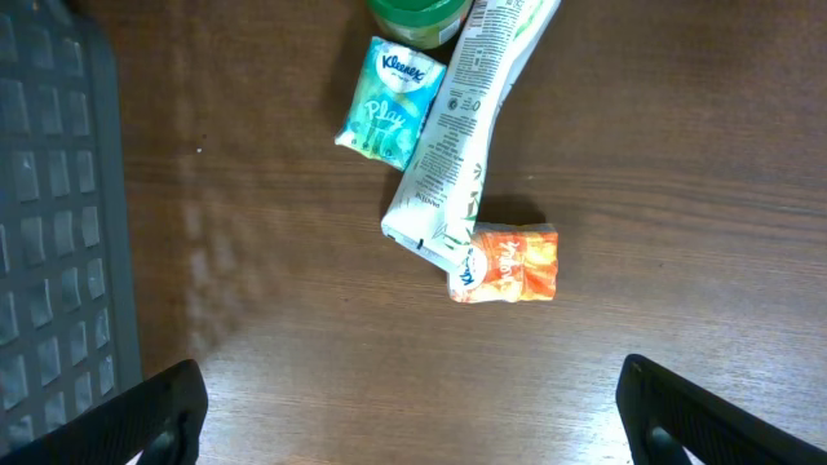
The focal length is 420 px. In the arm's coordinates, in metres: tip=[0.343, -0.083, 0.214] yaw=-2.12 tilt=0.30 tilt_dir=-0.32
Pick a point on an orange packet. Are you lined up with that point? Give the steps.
Orange packet: pixel (507, 265)
Where the gripper would land: (433, 239)
Error right in the image ≈ 0.051 m
Error up in the image ≈ -0.019 m
Image right, in the arm's axes = (cos(yaw), sin(yaw)) = (cos(-2.12), sin(-2.12)) = (-0.522, -0.853)
Image up, in the arm's axes = (-sin(yaw), cos(yaw)) = (0.853, -0.522)
Move = error right × image right + error up × image up = 0.051 × (-0.522, -0.853) + (-0.019) × (0.853, -0.522) = (-0.043, -0.034) m
Goal = tip + move = (0.343, -0.083) + (-0.043, -0.034) = (0.300, -0.117) m
Distance to move = √((-0.043)² + (-0.034)²) = 0.055 m
Lined up (within 0.02 m)? 0.055 ≥ 0.02, so no
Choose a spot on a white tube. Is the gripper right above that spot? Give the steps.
White tube: pixel (463, 142)
Where the gripper would land: (433, 239)
Error right in the image ≈ 0.017 m
Error up in the image ≈ 0.063 m
Image right, in the arm's axes = (cos(yaw), sin(yaw)) = (cos(-2.12), sin(-2.12)) = (-0.522, -0.853)
Image up, in the arm's axes = (-sin(yaw), cos(yaw)) = (0.853, -0.522)
Move = error right × image right + error up × image up = 0.017 × (-0.522, -0.853) + 0.063 × (0.853, -0.522) = (0.045, -0.047) m
Goal = tip + move = (0.343, -0.083) + (0.045, -0.047) = (0.388, -0.130) m
Distance to move = √(0.045² + (-0.047)²) = 0.065 m
Lined up (within 0.02 m)? 0.065 ≥ 0.02, so no
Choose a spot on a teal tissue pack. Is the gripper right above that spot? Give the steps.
Teal tissue pack: pixel (390, 114)
Where the gripper would land: (433, 239)
Error right in the image ≈ -0.028 m
Error up in the image ≈ 0.081 m
Image right, in the arm's axes = (cos(yaw), sin(yaw)) = (cos(-2.12), sin(-2.12)) = (-0.522, -0.853)
Image up, in the arm's axes = (-sin(yaw), cos(yaw)) = (0.853, -0.522)
Move = error right × image right + error up × image up = -0.028 × (-0.522, -0.853) + 0.081 × (0.853, -0.522) = (0.084, -0.018) m
Goal = tip + move = (0.343, -0.083) + (0.084, -0.018) = (0.427, -0.101) m
Distance to move = √(0.084² + (-0.018)²) = 0.086 m
Lined up (within 0.02 m)? 0.086 ≥ 0.02, so no
